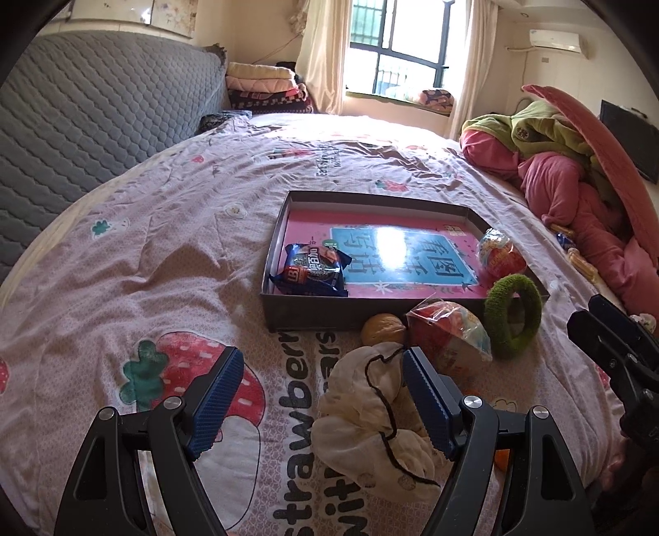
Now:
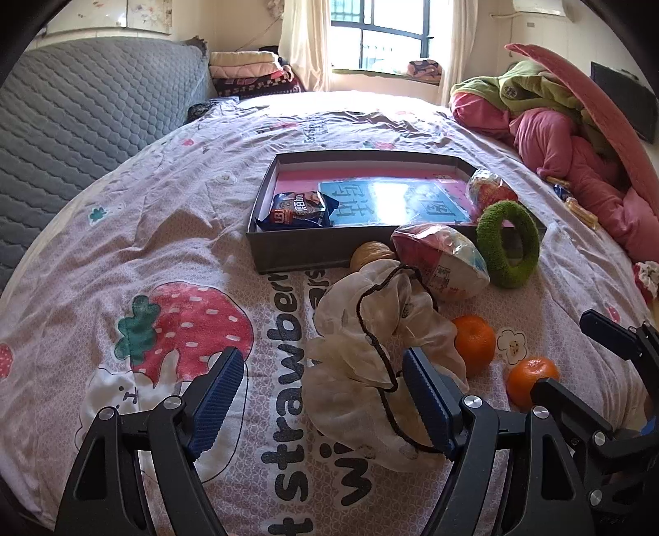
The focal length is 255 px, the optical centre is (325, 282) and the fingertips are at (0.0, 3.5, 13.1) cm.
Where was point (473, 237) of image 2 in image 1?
[480, 312]
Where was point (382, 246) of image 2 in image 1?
[395, 320]
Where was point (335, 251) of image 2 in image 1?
[347, 318]
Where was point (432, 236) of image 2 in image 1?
[445, 320]
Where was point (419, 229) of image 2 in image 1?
[433, 309]
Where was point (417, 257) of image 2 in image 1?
[428, 338]
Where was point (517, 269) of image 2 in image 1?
[517, 341]
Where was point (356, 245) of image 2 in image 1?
[368, 315]
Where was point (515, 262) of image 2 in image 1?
[516, 331]
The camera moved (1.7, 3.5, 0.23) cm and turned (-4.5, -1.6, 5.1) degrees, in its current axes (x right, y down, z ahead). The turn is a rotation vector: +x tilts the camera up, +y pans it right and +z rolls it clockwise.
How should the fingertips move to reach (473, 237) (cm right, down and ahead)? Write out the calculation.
In image 1: (480, 312)
Lens distortion: too large to triangulate
Depth by eye ≈ 19.1 cm
Right of the camera ≈ 12.7 cm
Down from the camera ≈ -3.9 cm
From the fingertips = (right, down, depth) − fingertips = (12.7, -3.9, 19.1) − (0.0, 3.5, 13.1) = (12.7, -7.4, 6.0) cm
Between the fingers? no
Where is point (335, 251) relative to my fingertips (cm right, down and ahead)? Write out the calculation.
In image 1: (347, 318)
Lens distortion: small
Without the rotation = (347, 318) rotated by (4.5, 1.6, -5.1) degrees = (356, 295)
Disparity in y = 295 − 251 = 44 px
Pixels from centre = 295 − 282 = 13 px
Depth = (focal length × move down − pixels from centre × move ahead) / disparity = (255 × 3.5 − 13 × 0.23) / 44 = (892.5 − 2.99) / 44 = 889.51 / 44 = 20.2 cm
Right of the camera = (x − centre x) × depth / focal length = (335 − 325) × 20.2 / 255 = 0.8 cm
Down from the camera = (y − centre y) × depth / focal length = (251 − 282) × 20.2 / 255 = -2.5 cm
From the fingertips = (right, down, depth) − fingertips = (0.8, -2.5, 20.2) − (0.0, 3.5, 13.1) = (0.8, -6.0, 7.1) cm
Between the fingers? no
